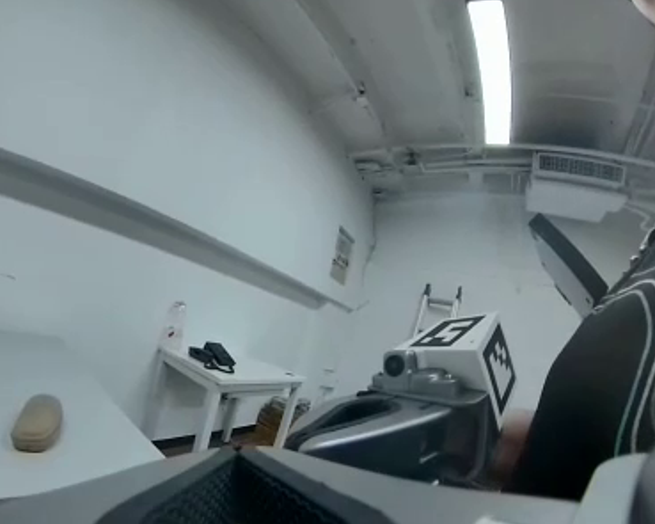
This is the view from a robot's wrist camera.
Is the spot at column 235, row 180 further away from the camera than the tan case at column 36, row 423? Reply YES or NO.
YES
the depth at the spot at column 457, row 276? No need to be exact.
311 centimeters
The spot at column 329, row 231 farther than the spot at column 219, row 356 by? No need to be exact.
139 centimeters
Estimate depth: the spot at column 446, row 167. No need to be exact.
294 centimeters
